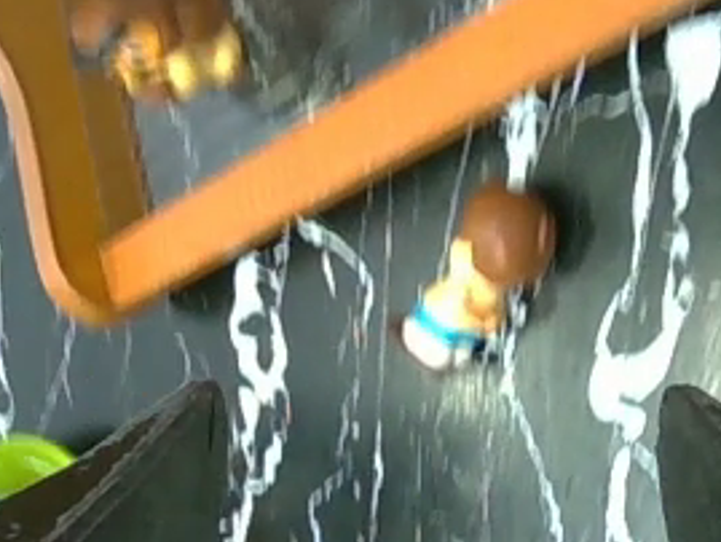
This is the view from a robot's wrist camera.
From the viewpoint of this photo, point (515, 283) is 9.7 in away.
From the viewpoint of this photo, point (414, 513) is 11.2 in away.
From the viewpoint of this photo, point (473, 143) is 10.7 in away.
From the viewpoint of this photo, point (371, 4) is 11.6 in away.
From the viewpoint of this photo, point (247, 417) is 13.0 in away.
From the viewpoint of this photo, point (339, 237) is 12.0 in away.
